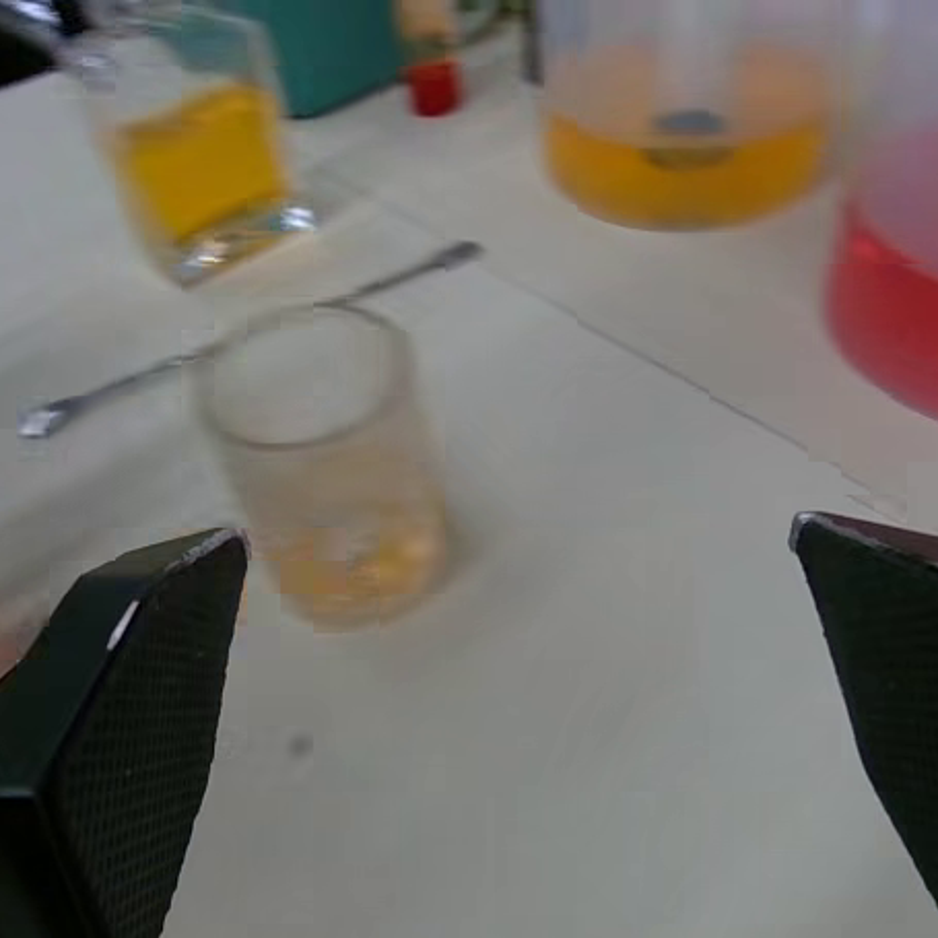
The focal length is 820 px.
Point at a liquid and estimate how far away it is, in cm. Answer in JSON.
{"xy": [695, 190], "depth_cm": 43.0}
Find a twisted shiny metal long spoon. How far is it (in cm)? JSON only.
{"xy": [44, 421], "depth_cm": 37.7}
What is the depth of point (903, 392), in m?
0.34
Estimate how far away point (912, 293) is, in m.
0.32
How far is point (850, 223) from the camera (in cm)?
34.9
